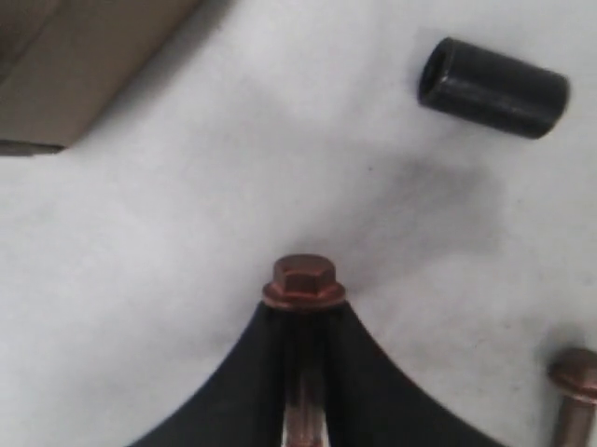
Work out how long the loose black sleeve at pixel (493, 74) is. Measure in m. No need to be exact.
It measures roughly 0.04 metres.
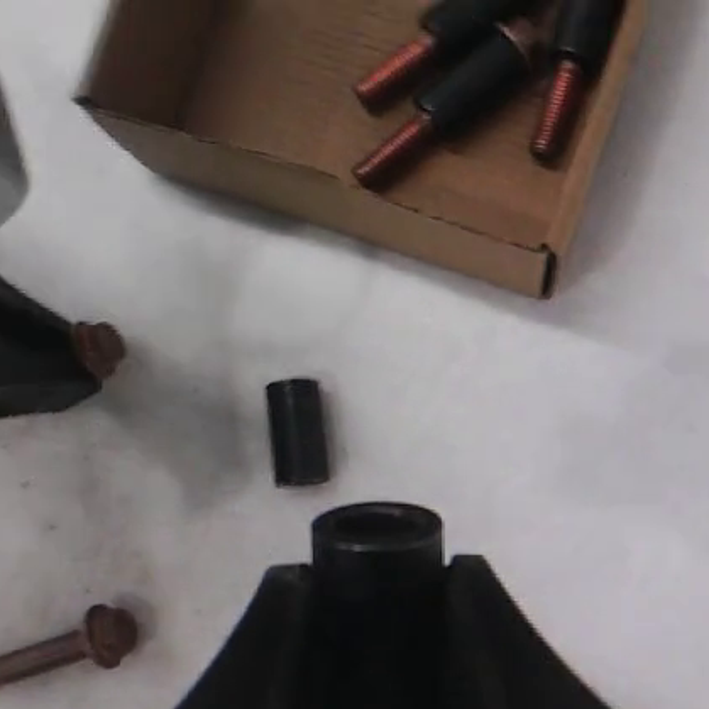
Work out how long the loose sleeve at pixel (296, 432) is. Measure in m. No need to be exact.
It measures roughly 0.03 metres.
